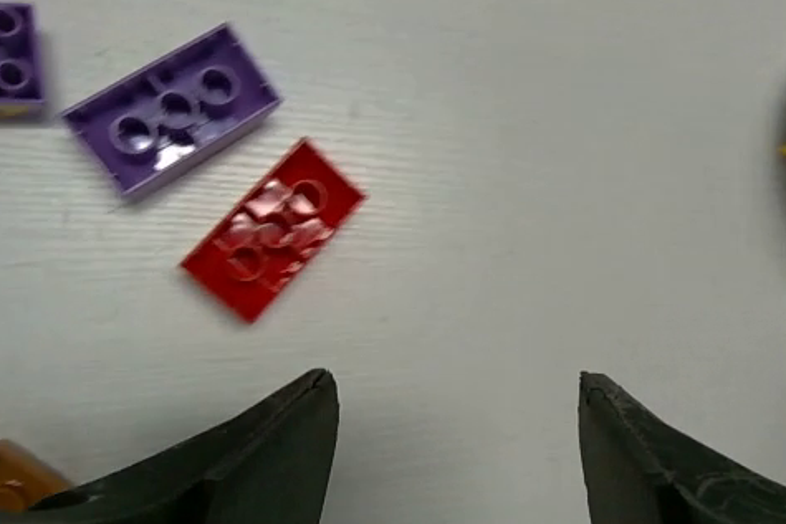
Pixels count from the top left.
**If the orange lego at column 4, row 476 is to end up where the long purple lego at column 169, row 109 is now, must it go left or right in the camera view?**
right

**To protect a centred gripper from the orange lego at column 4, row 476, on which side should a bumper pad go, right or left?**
left

